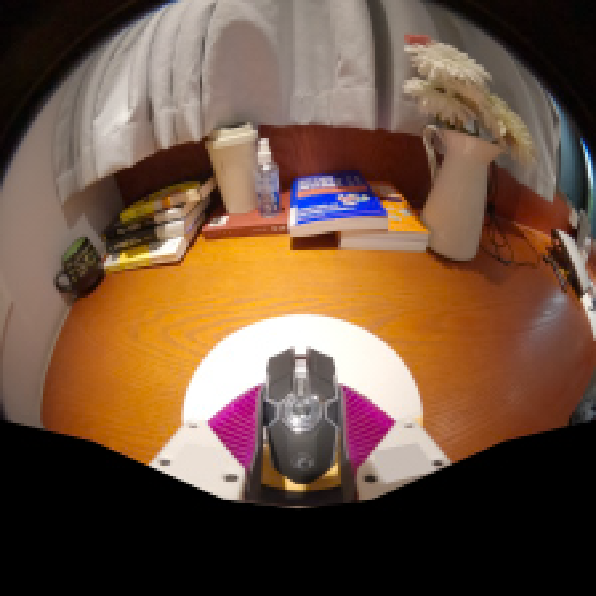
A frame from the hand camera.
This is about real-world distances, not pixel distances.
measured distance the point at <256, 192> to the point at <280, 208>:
58 mm
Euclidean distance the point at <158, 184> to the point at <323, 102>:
431 mm
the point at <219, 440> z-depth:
85 mm
